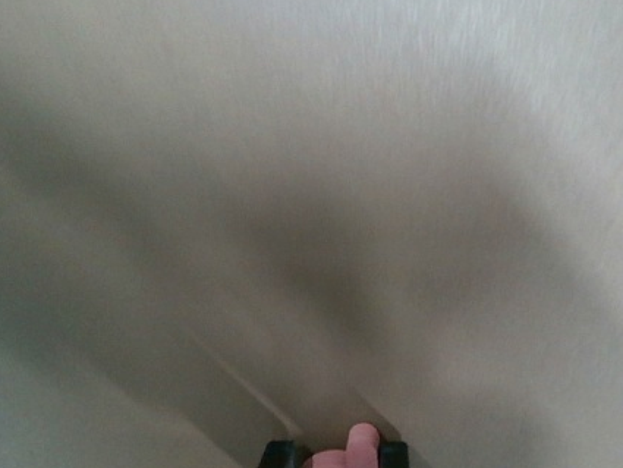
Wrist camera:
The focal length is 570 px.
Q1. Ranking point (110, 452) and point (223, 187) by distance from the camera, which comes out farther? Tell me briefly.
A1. For point (110, 452) versus point (223, 187), the deeper object is point (110, 452).

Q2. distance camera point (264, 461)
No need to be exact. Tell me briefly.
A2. The range from the camera to point (264, 461) is 0.15 meters.

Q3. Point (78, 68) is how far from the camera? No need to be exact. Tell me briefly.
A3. The distance between the lens and point (78, 68) is 0.14 meters.

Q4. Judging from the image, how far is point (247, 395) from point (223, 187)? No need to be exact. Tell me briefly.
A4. Point (223, 187) lies at a distance from point (247, 395) of about 0.06 meters.

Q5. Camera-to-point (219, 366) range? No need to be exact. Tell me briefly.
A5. From the viewpoint of this photo, point (219, 366) is 0.15 meters away.

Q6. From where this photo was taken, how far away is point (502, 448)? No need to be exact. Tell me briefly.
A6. Measured from the camera, point (502, 448) is 0.15 meters away.

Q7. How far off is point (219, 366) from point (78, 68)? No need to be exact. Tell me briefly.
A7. The real-world distance between point (78, 68) and point (219, 366) is approximately 0.08 meters.

